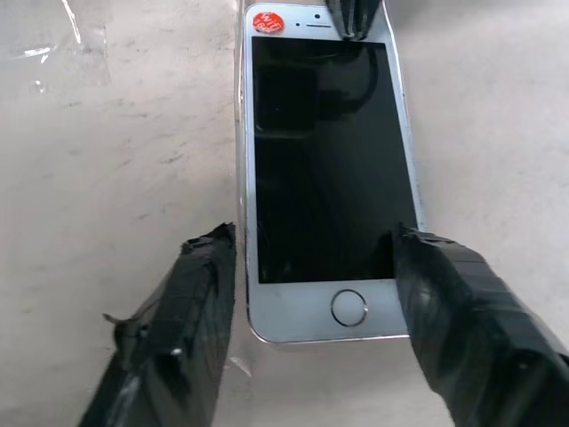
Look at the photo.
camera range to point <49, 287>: 4.2 in.
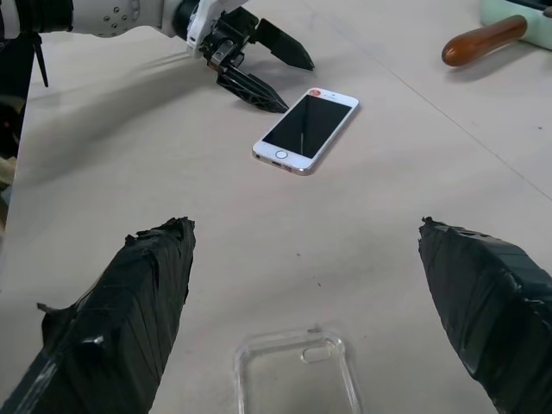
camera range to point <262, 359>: 7.2 in.
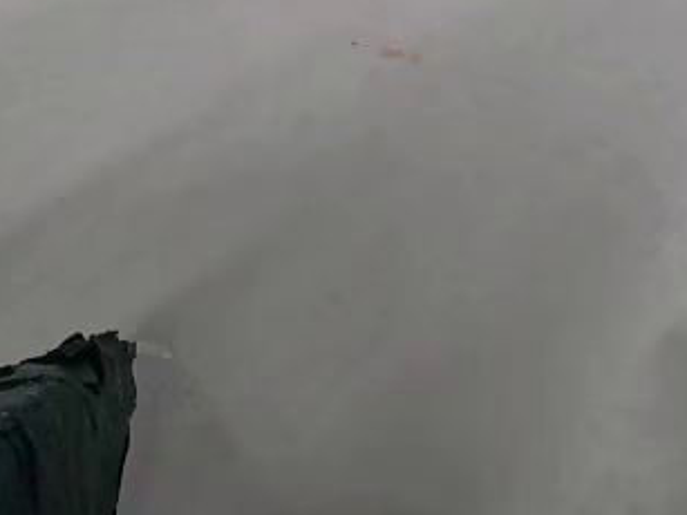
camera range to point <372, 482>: 4.3 in.
